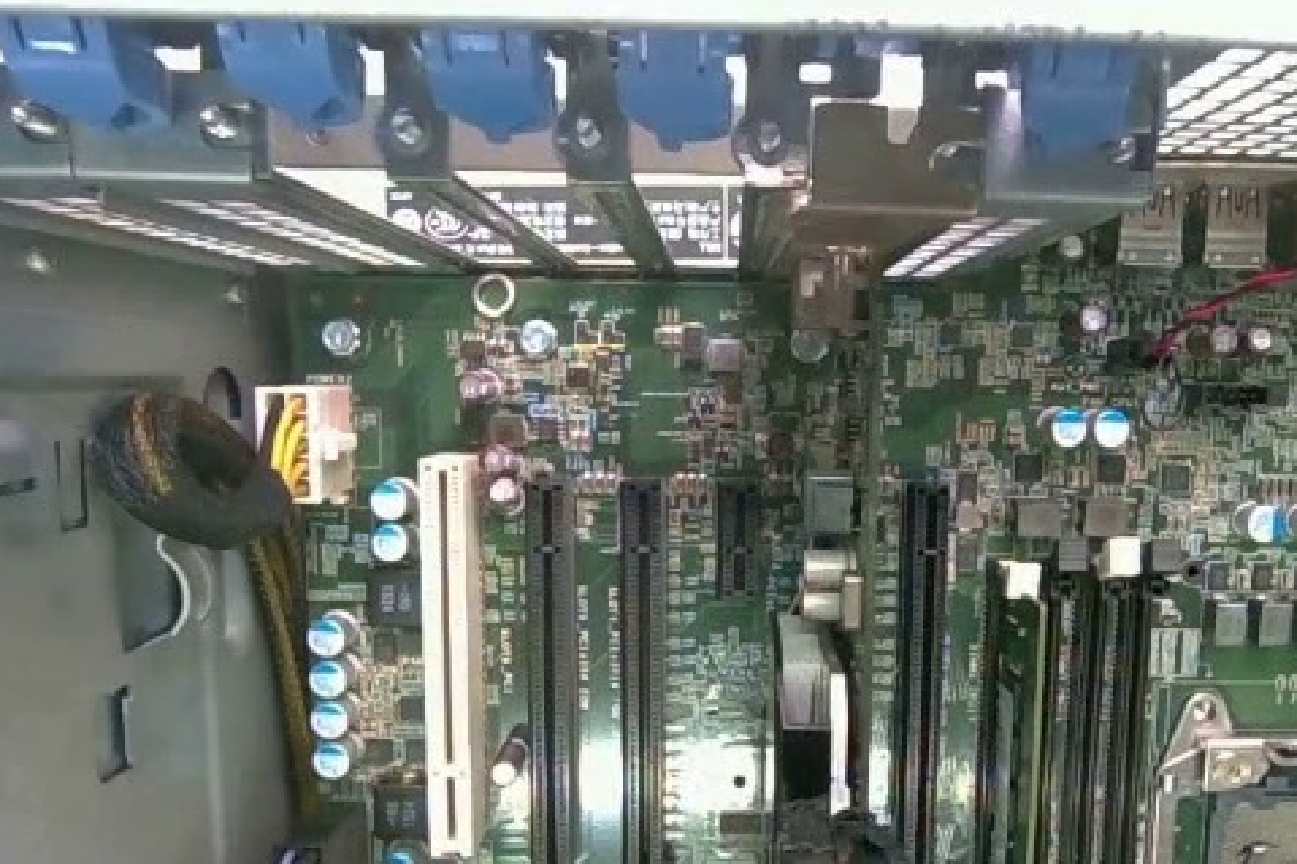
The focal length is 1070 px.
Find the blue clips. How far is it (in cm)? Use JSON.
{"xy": [486, 74], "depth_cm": 10.7}
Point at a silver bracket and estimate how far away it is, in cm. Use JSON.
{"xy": [851, 161], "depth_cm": 12.2}
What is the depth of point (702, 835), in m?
0.243
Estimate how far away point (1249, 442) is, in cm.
23.8
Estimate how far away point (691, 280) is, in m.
0.228
